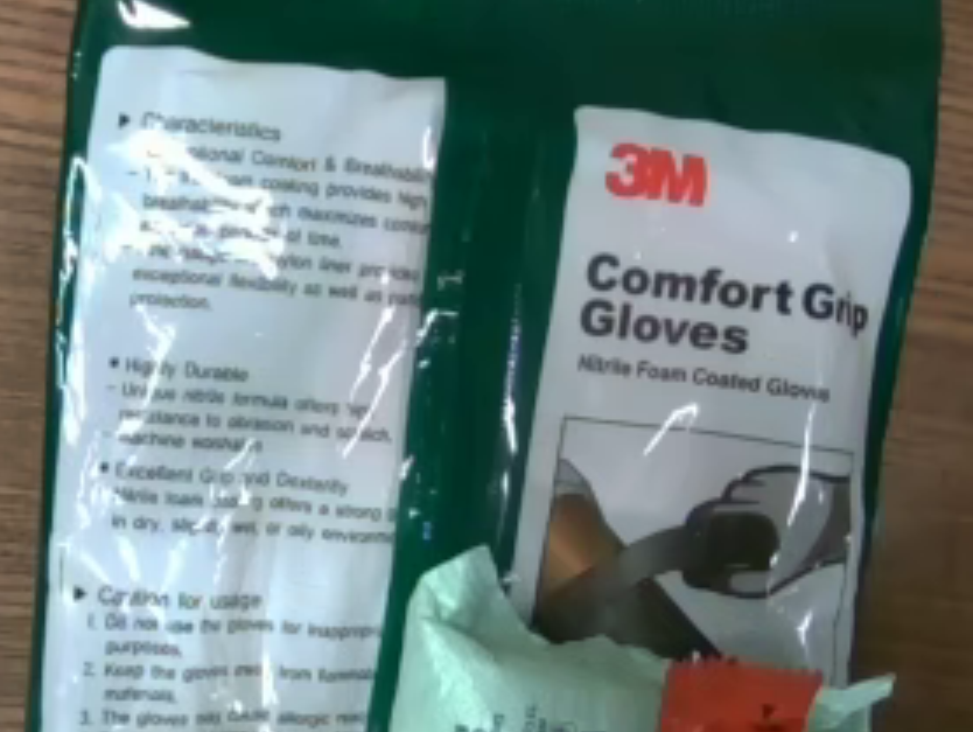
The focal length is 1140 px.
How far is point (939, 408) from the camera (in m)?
0.195
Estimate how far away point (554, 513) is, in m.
0.175
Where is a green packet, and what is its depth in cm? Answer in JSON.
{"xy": [509, 68], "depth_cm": 17.1}
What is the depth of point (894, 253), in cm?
18.3
